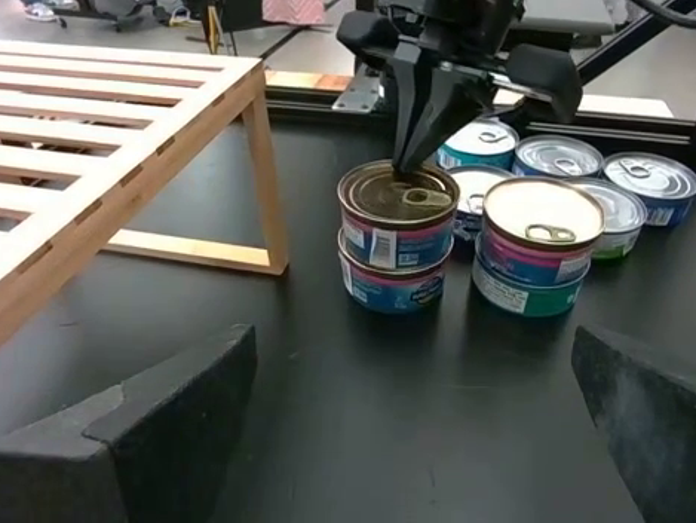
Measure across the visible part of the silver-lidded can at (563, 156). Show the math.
Physical size ≈ 8.7 cm
Edge pixels: (515, 153), (602, 160)
Apparent size = √((602 - 515)² + (160 - 153)²) = 87 px
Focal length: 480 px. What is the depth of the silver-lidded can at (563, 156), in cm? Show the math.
Distance = focal length × physical size / apparent size = 480 × 8.7 / 87 = 48.0 cm
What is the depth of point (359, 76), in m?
0.673
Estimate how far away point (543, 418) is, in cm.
29.7
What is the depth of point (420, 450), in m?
0.282
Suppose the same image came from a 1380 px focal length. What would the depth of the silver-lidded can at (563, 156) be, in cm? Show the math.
Distance = focal length × physical size / apparent size = 1380 × 8.7 / 87 = 138.0 cm
